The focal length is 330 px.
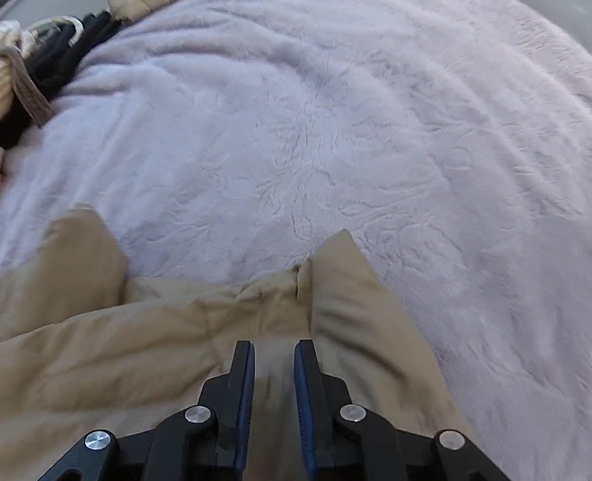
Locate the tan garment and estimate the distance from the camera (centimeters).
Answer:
(94, 359), 12.1 centimeters

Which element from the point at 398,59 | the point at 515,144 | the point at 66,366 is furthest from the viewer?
the point at 398,59

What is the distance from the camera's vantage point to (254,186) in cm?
24.3

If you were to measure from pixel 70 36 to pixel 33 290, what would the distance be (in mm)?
672

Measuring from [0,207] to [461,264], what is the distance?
0.590 m

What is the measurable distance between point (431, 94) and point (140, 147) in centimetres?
28.6

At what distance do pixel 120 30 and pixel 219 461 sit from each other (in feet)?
2.587

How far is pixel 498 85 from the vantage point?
9.29 inches

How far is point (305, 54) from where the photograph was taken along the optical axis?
323 millimetres

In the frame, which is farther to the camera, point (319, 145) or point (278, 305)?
point (319, 145)

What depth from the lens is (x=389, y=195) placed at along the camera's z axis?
215 millimetres

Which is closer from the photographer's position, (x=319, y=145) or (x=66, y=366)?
(x=66, y=366)

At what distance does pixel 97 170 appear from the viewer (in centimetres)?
31.1

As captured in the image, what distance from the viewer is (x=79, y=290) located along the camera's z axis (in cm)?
16.9

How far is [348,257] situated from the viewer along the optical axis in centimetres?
14.2

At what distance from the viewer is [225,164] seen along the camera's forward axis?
0.863 ft

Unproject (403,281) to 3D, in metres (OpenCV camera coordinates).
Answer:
(0.062, 0.023, 0.182)

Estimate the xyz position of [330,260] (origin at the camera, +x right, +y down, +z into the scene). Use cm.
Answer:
(1.5, 0.8, 14.1)
